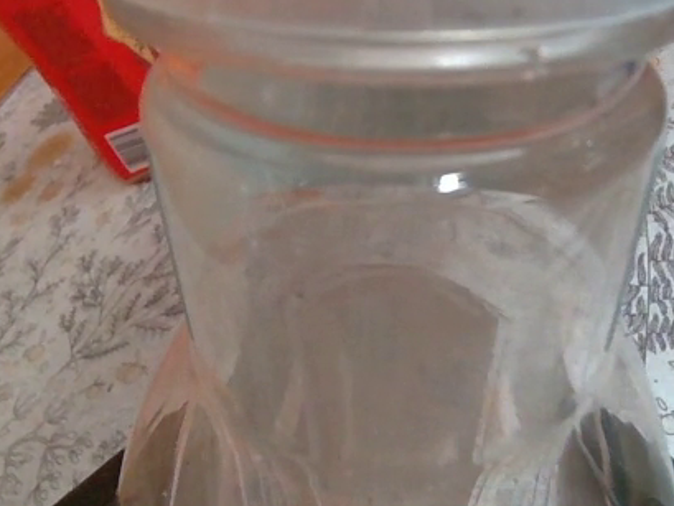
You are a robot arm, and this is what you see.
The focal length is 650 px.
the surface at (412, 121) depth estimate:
32.0cm
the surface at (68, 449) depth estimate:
29.9cm
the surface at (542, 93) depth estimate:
33.4cm
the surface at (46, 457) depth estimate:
30.0cm
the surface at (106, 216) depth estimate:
40.7cm
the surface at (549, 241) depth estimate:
27.4cm
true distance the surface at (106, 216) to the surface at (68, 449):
15.6cm
